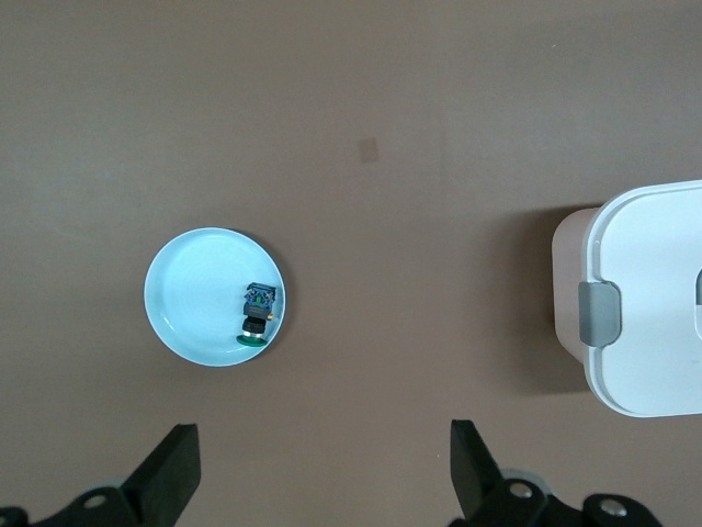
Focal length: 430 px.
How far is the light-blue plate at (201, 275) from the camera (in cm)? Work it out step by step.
Physical span ≈ 18.2 cm
Opposite edges: (144, 296), (284, 296)
Span in pixels = 284 − 144 = 140 px
Depth = focal length × physical span ÷ span in pixels = 430 × 18.2 ÷ 140 = 55.9 cm
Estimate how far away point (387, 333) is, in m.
0.578
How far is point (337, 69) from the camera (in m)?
0.530
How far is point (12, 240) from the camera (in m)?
0.561
